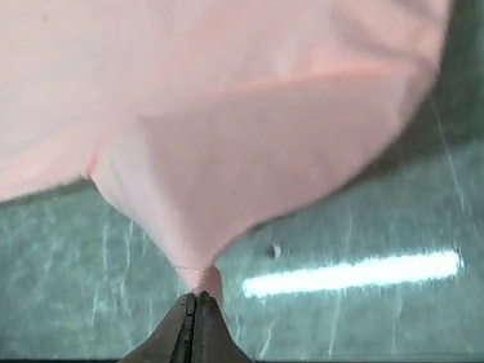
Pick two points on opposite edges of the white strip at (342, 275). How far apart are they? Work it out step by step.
Physical size ≈ 13.8 cm
Opposite edges: (243, 286), (462, 263)
Apparent size = √((462 - 243)² + (286 - 263)²) = 220 px
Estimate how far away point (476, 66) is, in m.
0.236
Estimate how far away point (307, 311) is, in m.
0.323
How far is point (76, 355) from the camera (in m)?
0.484
